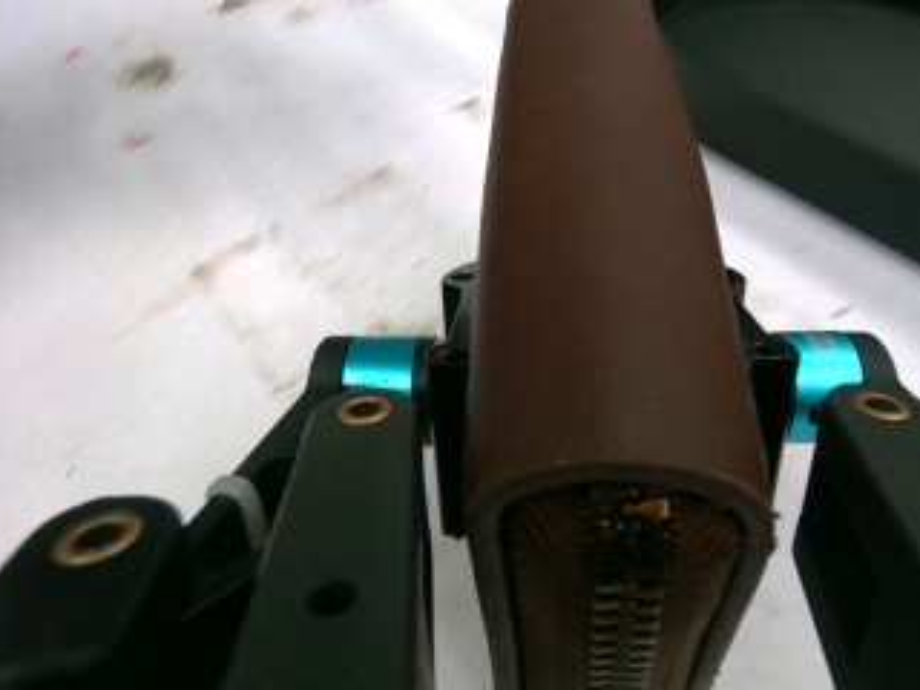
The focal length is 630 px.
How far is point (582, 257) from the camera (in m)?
0.074
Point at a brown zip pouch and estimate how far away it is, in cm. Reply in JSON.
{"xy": [619, 487], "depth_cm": 6.0}
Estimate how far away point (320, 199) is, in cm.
22.2
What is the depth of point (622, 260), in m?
0.074
